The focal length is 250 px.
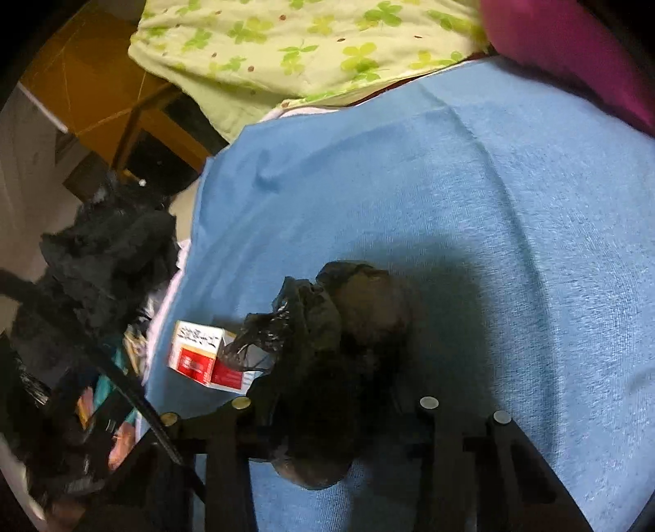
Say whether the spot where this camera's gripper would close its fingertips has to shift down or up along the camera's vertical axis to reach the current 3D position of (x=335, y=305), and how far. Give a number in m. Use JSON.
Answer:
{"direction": "up", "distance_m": 0.029}

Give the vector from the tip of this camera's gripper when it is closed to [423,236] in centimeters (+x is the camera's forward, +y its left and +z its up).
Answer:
(1.7, -5.6, 6.8)

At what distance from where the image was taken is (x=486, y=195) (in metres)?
0.13

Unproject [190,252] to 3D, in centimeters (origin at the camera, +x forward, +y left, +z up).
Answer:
(45.0, 28.7, 7.2)

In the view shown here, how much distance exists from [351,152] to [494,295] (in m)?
0.23

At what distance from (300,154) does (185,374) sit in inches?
13.10

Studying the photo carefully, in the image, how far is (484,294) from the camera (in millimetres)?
106

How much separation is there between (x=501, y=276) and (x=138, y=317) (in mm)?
686

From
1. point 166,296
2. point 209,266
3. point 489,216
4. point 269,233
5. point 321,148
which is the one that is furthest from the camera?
point 166,296

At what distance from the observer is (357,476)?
99 mm

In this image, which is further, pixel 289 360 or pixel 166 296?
pixel 166 296

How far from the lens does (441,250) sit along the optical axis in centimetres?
13.4

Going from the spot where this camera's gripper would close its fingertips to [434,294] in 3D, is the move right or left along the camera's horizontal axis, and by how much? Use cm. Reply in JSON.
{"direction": "right", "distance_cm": 5.3}

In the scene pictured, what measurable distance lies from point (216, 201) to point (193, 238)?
3.80 inches

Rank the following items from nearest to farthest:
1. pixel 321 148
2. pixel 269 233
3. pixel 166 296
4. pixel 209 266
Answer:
pixel 269 233, pixel 321 148, pixel 209 266, pixel 166 296

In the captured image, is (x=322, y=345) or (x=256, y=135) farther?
(x=256, y=135)

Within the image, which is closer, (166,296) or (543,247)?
(543,247)

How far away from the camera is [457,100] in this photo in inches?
7.53

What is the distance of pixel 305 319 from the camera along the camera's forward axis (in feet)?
0.33

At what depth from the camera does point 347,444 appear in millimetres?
91

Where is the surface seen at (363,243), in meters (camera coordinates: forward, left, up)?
(0.178, -0.022, 0.032)

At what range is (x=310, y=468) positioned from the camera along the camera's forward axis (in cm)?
8.9

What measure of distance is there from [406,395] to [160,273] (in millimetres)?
622

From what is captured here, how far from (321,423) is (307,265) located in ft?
0.45

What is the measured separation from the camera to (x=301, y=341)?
3.75 inches

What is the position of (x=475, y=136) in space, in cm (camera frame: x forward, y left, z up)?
(15.1, -11.5, 12.3)

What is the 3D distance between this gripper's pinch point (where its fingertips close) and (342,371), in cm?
3.6
